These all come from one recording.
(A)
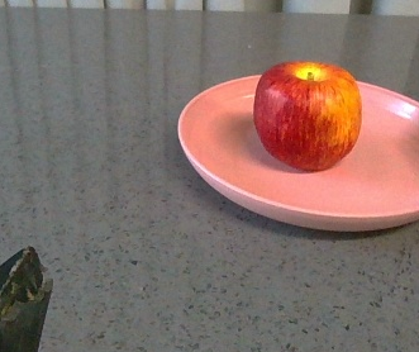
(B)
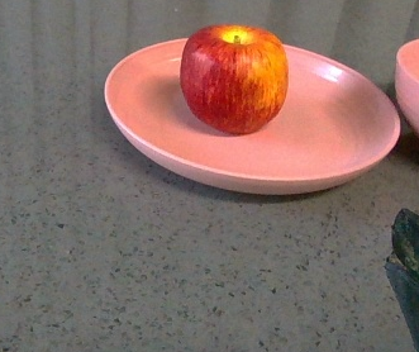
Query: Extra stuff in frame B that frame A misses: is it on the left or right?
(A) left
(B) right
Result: B
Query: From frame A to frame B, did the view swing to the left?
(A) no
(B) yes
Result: A
